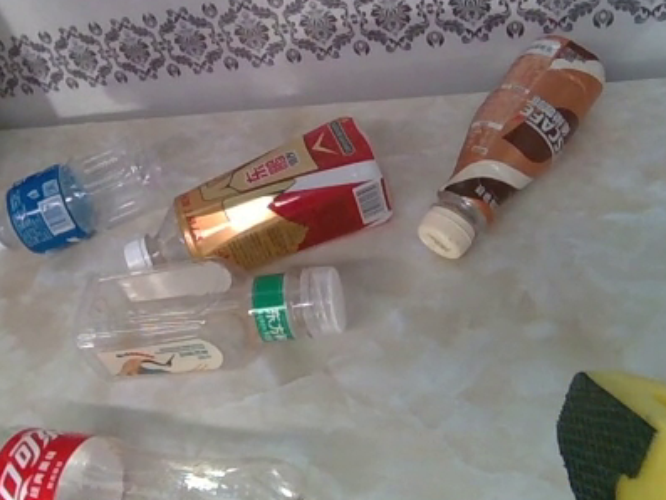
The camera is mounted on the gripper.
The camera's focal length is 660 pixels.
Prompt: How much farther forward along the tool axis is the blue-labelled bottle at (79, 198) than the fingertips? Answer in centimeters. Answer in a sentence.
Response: Only counting the approach direction, the blue-labelled bottle at (79, 198) is forward of the fingertip plane by 39.0 centimeters.

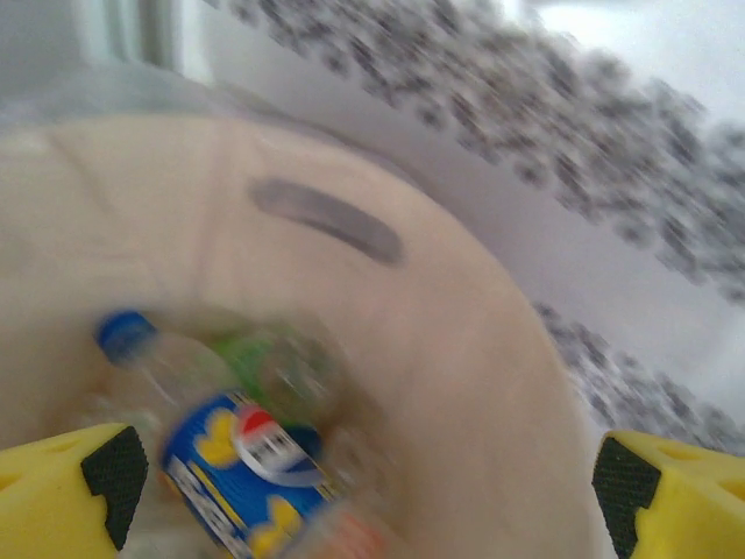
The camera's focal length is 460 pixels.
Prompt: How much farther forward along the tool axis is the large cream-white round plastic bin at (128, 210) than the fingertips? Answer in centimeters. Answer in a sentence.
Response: Only counting the approach direction, the large cream-white round plastic bin at (128, 210) is forward of the fingertip plane by 14.3 centimeters.

